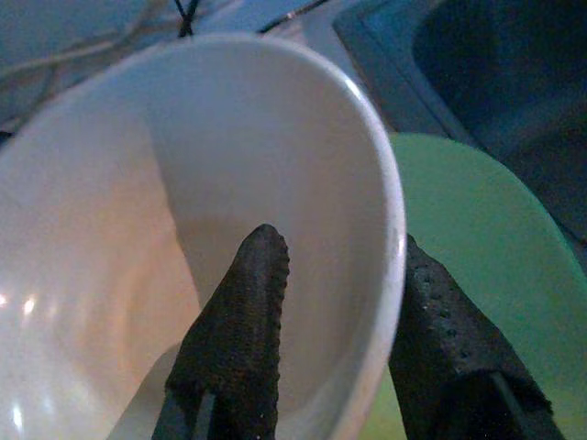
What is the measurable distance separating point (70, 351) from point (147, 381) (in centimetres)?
3.0

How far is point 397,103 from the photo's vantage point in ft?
0.793

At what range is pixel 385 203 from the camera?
2.93 inches

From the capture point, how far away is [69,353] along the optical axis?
129 mm

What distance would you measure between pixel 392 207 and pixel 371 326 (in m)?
0.024

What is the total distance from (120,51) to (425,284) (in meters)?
0.426

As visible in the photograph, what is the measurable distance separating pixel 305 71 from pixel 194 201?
0.072m

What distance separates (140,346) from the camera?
0.440ft

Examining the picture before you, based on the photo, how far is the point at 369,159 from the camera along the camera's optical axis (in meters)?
0.080

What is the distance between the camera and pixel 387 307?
6.7 cm

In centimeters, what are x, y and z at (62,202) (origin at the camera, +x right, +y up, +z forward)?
(-8.6, 0.7, 13.3)

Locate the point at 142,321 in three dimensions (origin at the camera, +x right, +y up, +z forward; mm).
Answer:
(-58, -38, 138)

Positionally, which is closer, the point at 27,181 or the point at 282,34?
the point at 27,181

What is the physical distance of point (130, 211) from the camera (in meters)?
0.145

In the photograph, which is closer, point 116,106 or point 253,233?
point 253,233

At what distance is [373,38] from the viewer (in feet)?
1.019

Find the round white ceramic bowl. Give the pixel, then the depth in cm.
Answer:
(165, 202), 14.8 cm
